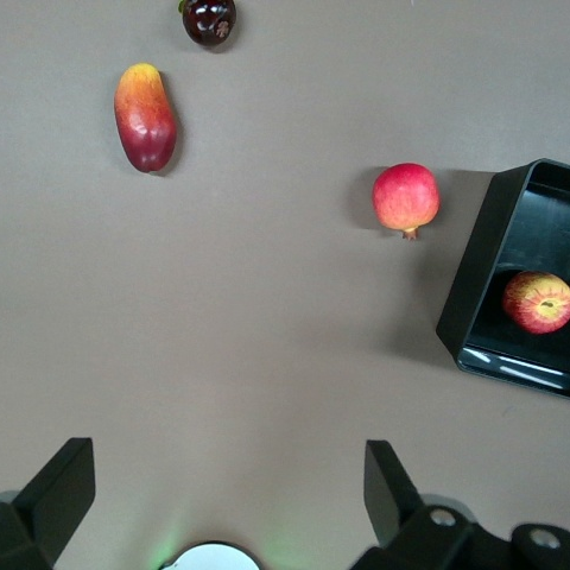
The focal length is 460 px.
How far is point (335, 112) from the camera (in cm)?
56.1
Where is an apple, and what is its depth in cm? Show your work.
Location: (537, 299)
Edges: (514, 276), (564, 325)
Apparent span = √((564 - 514)² + (325 - 276)²) = 70 px
Actual span ≈ 7.9 cm
Depth = focal length × actual span / apparent span = 460 × 7.9 / 70 = 51.9 cm
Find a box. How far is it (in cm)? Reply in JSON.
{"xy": [553, 216], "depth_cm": 57.8}
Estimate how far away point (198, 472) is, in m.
0.68
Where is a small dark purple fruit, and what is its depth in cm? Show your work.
Location: (208, 18)
Edges: (183, 23), (234, 23)
Apparent span = 234 - 183 = 51 px
Actual span ≈ 5.6 cm
Depth = focal length × actual span / apparent span = 460 × 5.6 / 51 = 50.5 cm
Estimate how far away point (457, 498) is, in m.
0.67
